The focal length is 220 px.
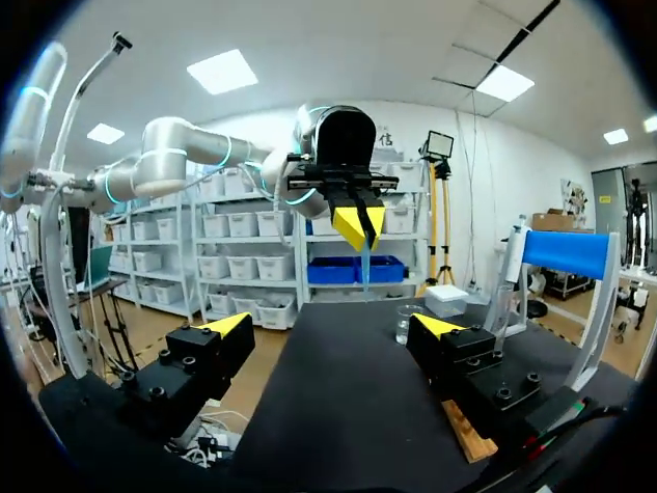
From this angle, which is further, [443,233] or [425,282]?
[443,233]

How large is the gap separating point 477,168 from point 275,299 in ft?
9.646

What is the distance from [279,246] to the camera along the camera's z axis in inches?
96.34

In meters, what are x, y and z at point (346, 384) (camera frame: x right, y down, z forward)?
(0.031, 0.254, 0.344)

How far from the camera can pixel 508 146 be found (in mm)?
2171

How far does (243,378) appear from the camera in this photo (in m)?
1.285

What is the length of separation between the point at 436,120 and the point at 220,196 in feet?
8.964

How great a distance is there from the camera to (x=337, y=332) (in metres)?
0.561

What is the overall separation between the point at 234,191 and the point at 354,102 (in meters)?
1.805

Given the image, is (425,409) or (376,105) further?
(376,105)

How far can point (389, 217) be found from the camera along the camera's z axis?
1.818 metres

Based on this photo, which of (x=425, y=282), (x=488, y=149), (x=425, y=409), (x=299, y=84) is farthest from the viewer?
(x=488, y=149)

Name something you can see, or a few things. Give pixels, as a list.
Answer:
- thin blue-tinted tube (365, 268)

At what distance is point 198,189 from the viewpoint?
2026 mm

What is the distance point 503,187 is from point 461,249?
1.172 meters

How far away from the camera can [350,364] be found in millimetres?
407

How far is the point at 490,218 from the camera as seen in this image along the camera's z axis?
2.277 meters

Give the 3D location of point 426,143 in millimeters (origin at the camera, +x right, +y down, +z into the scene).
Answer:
(801, -840, 1531)
